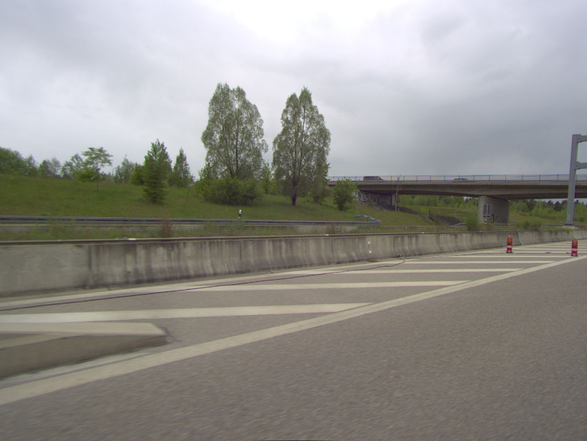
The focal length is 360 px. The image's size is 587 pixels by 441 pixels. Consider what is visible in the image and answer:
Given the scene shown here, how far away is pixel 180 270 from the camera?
323 inches

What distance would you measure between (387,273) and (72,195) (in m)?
29.3

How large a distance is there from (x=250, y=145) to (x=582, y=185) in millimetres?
55127

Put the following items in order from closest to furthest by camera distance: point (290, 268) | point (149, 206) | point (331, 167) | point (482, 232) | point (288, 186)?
point (290, 268), point (482, 232), point (149, 206), point (288, 186), point (331, 167)

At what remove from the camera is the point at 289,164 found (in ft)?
145

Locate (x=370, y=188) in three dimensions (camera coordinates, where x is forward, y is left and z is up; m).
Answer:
(76.59, -16.32, 6.48)

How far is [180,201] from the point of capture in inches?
1429

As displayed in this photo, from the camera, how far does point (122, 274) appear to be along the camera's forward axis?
7471 mm

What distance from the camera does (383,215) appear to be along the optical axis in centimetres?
5284

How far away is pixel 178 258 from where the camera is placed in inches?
329

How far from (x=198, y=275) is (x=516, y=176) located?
68.3 meters

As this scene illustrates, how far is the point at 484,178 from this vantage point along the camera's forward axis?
64.8 m

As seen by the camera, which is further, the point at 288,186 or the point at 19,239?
the point at 288,186

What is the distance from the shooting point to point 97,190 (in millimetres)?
32780

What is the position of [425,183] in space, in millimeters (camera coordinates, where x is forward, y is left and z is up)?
(69299, -25439, 6913)

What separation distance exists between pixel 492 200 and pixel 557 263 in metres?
61.7

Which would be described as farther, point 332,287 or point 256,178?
point 256,178

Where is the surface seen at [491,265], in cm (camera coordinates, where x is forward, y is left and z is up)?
(1212, -668, -147)

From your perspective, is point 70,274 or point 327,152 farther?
point 327,152

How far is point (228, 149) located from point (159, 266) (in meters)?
35.4

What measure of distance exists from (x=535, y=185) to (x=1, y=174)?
73.3 metres

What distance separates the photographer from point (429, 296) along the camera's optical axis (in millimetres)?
7135

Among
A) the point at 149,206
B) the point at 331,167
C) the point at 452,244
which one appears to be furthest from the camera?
the point at 331,167
